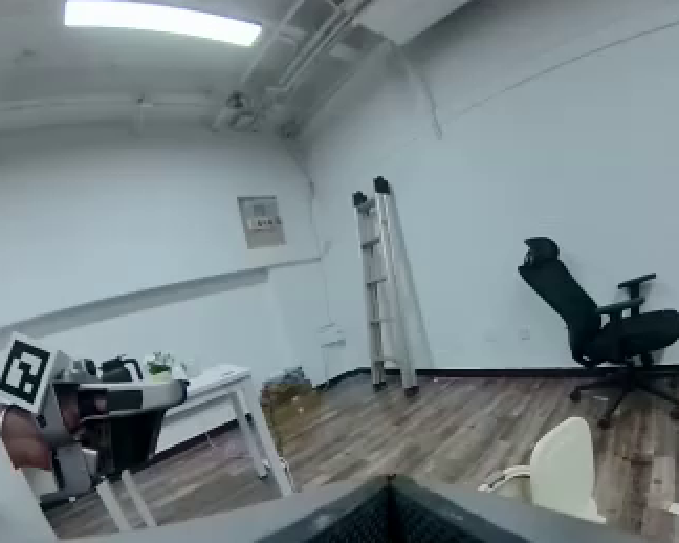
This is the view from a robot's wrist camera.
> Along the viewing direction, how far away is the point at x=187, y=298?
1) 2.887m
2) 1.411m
1
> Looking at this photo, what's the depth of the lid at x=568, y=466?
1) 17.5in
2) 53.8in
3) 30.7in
1
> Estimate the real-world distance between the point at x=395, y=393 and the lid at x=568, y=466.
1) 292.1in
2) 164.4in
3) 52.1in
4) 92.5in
4
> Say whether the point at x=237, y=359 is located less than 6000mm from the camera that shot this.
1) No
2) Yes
2
